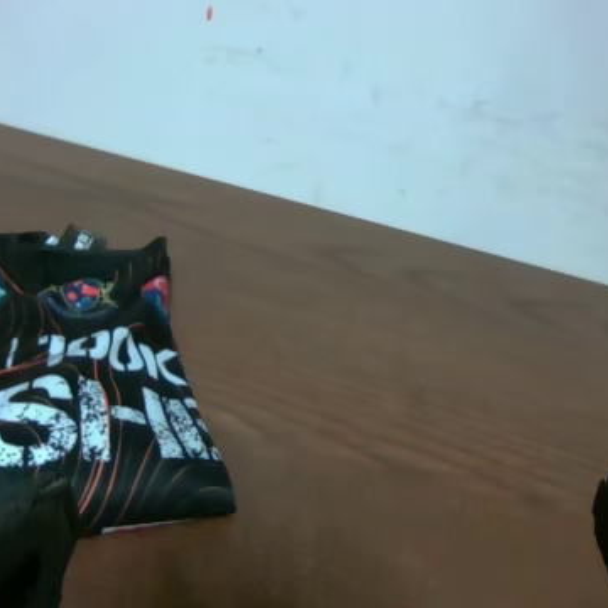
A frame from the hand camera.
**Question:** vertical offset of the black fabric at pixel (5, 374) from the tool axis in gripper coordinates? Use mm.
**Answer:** 74 millimeters down.

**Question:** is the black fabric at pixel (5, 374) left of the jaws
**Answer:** Yes.

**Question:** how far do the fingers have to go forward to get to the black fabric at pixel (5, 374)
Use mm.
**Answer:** 151 millimeters.

